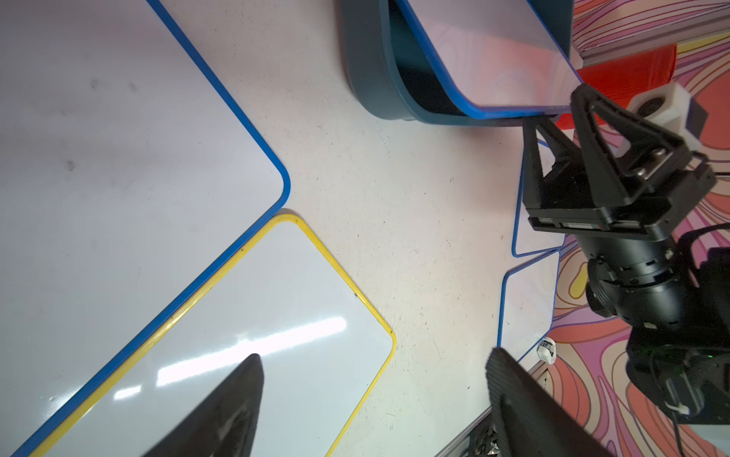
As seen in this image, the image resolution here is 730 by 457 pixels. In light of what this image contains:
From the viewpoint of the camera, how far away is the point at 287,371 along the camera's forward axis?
0.226m

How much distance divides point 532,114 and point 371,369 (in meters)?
0.286

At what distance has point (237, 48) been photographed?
174mm

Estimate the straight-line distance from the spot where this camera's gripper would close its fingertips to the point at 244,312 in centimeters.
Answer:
13.9

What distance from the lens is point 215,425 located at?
0.225 feet

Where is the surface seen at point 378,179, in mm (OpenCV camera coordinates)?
(14, -44, 262)

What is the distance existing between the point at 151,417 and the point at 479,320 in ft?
1.398

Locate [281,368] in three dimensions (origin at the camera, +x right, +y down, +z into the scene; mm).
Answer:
(-73, 116, 222)

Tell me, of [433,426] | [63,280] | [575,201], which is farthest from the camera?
[433,426]

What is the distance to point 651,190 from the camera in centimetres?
17.9

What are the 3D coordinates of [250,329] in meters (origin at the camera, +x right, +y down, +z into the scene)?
(-0.091, 0.078, 0.202)

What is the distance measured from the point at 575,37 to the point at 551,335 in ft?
2.274

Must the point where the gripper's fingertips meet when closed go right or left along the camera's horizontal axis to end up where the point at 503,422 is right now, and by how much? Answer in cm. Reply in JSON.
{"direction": "right", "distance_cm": 4.6}

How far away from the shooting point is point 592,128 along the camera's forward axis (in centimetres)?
18.4

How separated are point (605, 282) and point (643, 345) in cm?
6.1

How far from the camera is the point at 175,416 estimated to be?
17.8 centimetres

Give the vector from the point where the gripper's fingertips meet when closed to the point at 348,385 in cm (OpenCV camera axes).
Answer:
(-1.8, 10.8, 17.5)

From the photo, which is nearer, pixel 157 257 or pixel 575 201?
pixel 157 257

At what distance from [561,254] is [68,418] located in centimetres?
87.9

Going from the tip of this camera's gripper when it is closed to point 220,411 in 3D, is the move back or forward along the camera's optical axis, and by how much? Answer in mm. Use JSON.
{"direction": "back", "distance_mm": 24}

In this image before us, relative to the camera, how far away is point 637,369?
234mm

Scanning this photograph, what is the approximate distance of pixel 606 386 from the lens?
0.614 meters

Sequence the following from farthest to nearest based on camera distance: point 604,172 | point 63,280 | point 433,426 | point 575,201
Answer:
point 433,426
point 575,201
point 604,172
point 63,280

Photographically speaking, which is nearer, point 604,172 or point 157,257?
point 157,257

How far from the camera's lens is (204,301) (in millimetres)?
180

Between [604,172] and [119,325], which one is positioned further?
[604,172]

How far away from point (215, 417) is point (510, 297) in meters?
0.539
